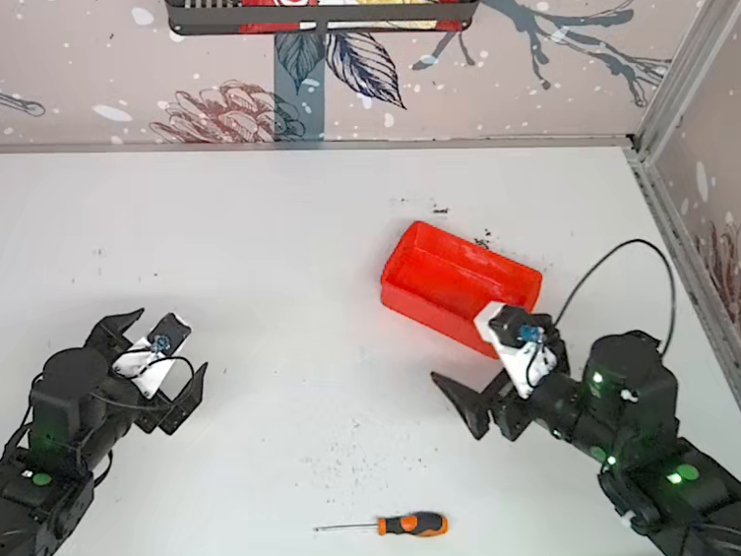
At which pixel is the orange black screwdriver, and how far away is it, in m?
(419, 523), 0.815 m
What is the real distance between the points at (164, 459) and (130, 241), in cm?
33.1
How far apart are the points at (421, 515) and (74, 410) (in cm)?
43.9
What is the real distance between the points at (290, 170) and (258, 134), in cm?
8.6
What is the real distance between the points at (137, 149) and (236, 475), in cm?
60.5
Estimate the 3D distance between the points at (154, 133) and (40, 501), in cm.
75.8
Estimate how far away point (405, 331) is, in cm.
100.4
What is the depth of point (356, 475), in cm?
87.6
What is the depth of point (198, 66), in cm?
116.8
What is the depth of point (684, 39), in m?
1.109
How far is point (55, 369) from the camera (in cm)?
64.9
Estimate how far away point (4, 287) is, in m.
1.067
